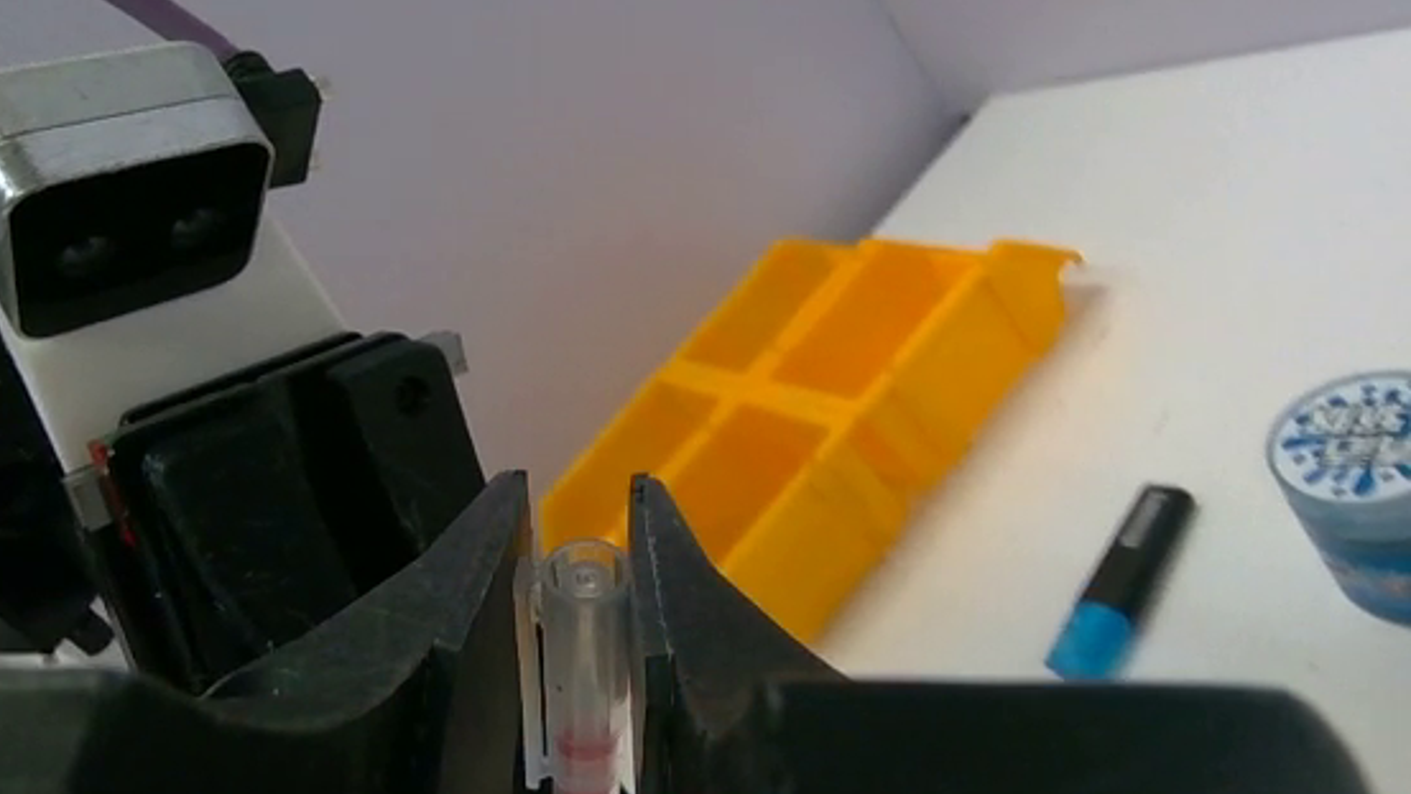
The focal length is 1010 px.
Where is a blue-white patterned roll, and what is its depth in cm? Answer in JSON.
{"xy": [1366, 460], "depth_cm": 34.2}
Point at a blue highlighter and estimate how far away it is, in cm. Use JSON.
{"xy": [1116, 580], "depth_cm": 44.2}
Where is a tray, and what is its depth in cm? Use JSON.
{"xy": [797, 425], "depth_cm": 59.8}
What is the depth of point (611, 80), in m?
0.82
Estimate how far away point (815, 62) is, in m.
0.89
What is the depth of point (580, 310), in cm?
82.6
